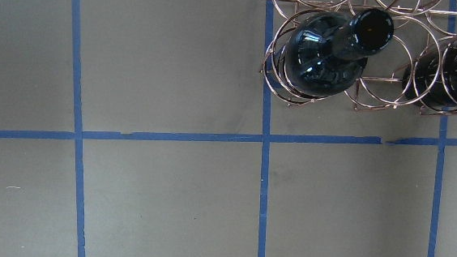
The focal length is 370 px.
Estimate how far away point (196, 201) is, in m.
0.50
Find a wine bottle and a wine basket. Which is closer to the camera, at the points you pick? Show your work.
Wine bottle: at (328, 49), depth: about 28.9 cm
Wine basket: at (442, 20), depth: about 48.2 cm
Compare the depths: 28.9 < 48.2
Closer: wine bottle
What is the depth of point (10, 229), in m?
0.50
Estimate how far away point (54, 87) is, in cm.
47.6
